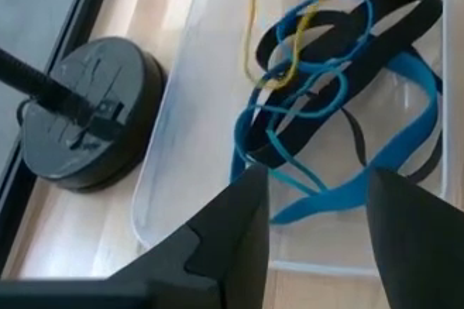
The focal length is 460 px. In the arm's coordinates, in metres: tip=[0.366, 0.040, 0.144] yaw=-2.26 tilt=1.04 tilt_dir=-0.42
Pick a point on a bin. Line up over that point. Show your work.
Bin: at (192, 102)
Where the gripper would land: (427, 307)
Error right in the image ~ -0.140 m
Error up in the image ~ 0.156 m
Image right, in the arm's axes = (cos(yaw), sin(yaw)) = (cos(-2.26), sin(-2.26)) = (-0.636, -0.772)
Image up, in the arm's axes = (-sin(yaw), cos(yaw)) = (0.772, -0.636)
Move = error right * image right + error up * image up = -0.140 * (-0.636, -0.772) + 0.156 * (0.772, -0.636) = (0.209, 0.009) m
Target = tip + move = (0.366, 0.040) + (0.209, 0.009) = (0.575, 0.049) m
Distance to move = sqrt(0.209**2 + 0.009**2) = 0.209 m
Already lined up (within 0.02 m)? 0.209 >= 0.02, so no
